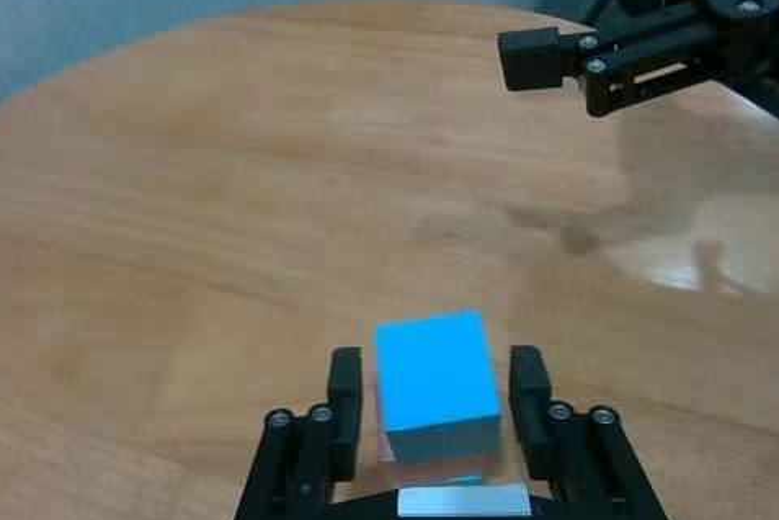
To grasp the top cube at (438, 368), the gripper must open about 3.1 cm.
